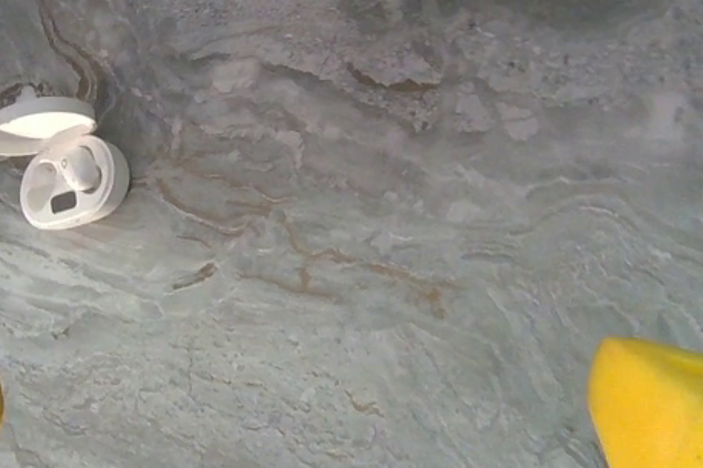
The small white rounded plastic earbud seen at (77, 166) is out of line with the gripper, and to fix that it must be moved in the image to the right.
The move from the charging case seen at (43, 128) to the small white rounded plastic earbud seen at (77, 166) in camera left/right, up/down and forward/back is 0.020 m to the right, 0.018 m down and 0.012 m back.
